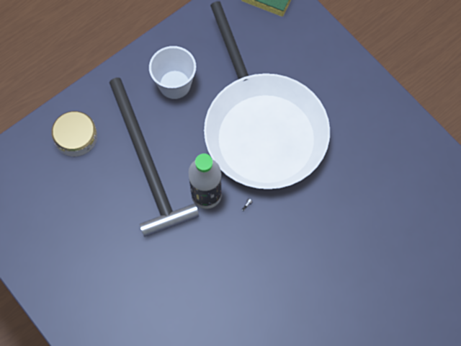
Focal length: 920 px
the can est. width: 0.08 metres
